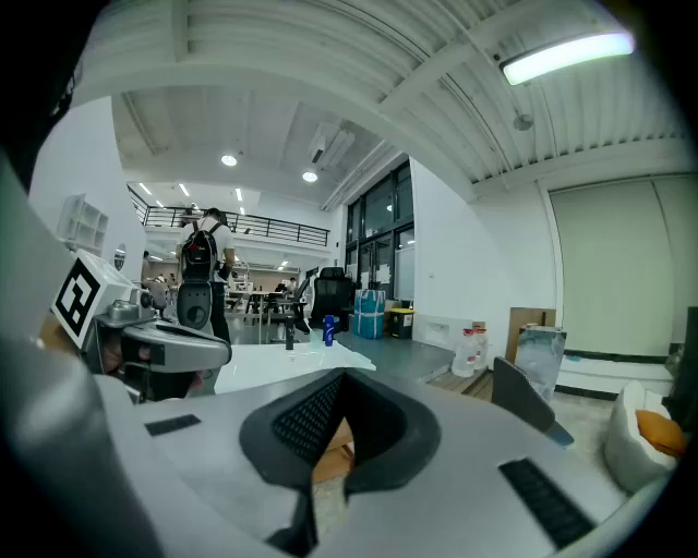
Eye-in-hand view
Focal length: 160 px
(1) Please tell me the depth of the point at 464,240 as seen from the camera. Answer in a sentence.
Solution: It's roughly 2.24 meters from the lens.
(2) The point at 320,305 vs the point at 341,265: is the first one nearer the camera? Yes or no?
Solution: yes
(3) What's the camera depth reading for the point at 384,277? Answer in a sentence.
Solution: The depth is 4.19 meters.
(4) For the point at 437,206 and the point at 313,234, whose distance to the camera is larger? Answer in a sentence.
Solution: The point at 313,234 lies farther out.
